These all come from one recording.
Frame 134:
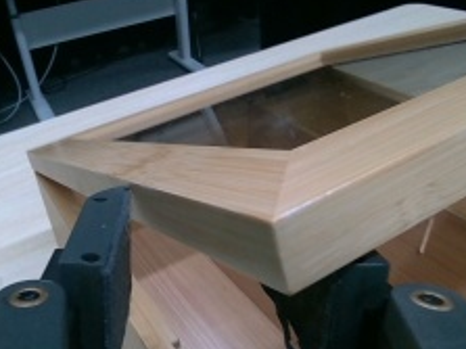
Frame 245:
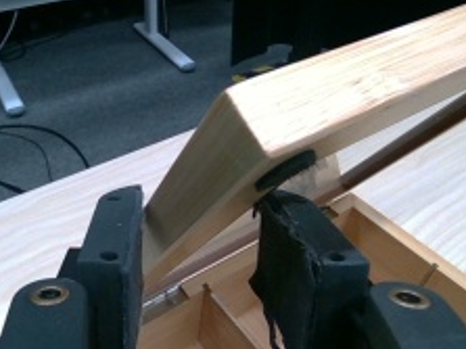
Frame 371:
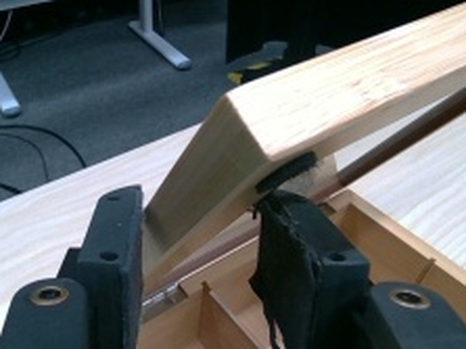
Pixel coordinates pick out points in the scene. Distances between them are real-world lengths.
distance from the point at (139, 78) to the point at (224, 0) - 103.5 cm
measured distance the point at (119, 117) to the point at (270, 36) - 75.6 cm
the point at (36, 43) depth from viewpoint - 216.1 cm
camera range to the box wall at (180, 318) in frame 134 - 25.4 cm
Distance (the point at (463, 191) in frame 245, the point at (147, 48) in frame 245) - 190.3 cm
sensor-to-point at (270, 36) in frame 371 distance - 201.5 cm
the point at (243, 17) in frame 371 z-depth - 192.8 cm
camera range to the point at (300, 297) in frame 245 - 8.2 cm
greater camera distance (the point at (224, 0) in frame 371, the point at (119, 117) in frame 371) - the point at (224, 0) in frame 371
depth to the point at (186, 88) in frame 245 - 191.8 cm
